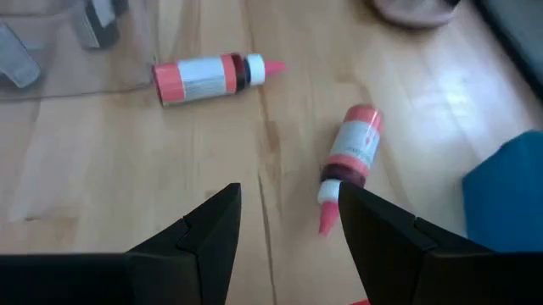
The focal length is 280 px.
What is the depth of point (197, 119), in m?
0.245
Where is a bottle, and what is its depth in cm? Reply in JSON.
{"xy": [349, 161], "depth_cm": 21.6}
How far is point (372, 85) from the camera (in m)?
0.300
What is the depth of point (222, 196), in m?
0.092
